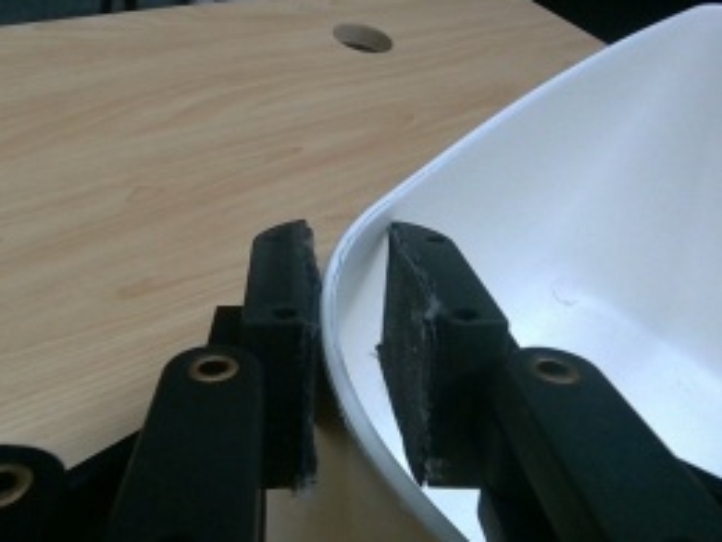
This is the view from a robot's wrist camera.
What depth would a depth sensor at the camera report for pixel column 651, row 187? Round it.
10 inches
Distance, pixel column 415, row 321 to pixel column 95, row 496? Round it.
2 inches
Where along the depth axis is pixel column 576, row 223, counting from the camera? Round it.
10 inches
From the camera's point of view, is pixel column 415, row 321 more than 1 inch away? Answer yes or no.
Yes
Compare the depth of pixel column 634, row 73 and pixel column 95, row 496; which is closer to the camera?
Pixel column 95, row 496
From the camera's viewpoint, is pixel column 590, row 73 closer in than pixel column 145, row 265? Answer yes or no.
Yes
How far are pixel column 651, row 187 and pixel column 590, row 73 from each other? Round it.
3 inches
